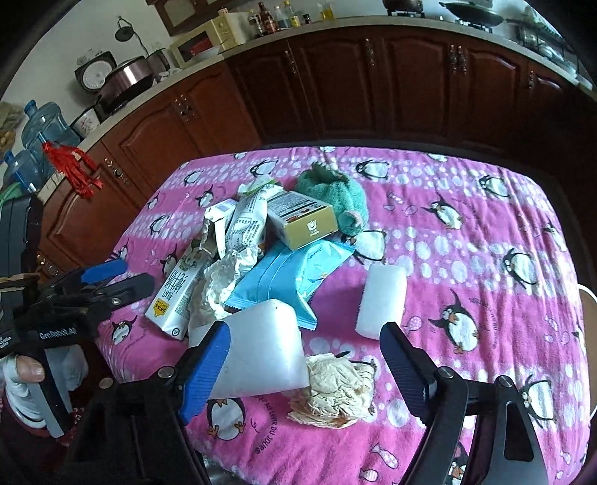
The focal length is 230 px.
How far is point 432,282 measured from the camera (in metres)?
0.20

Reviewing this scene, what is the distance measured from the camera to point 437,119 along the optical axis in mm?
848

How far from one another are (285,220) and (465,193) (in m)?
0.24

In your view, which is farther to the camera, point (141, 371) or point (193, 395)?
point (141, 371)

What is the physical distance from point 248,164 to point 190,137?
735mm

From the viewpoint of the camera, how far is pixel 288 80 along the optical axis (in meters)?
0.93

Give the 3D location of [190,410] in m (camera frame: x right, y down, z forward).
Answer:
(-0.039, 0.051, 0.063)

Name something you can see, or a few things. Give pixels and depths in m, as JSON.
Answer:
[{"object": "yellow box", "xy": [302, 219], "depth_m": 0.201}, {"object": "blue wrapper", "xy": [294, 276], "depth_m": 0.191}, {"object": "white foam block", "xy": [261, 350], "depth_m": 0.132}, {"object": "crumpled paper wad", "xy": [335, 388], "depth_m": 0.133}]

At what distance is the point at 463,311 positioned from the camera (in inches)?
6.74

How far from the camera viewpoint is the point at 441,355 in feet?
0.53

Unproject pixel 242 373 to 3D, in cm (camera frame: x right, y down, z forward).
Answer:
(-3.7, 6.8, 13.2)

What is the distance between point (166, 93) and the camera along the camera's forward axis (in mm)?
651

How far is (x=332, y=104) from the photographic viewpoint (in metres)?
1.00

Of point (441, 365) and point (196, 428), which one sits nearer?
point (196, 428)

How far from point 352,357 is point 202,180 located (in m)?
0.43

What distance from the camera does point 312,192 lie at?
25.4 centimetres

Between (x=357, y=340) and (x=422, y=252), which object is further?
(x=422, y=252)

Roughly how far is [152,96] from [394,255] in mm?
1043
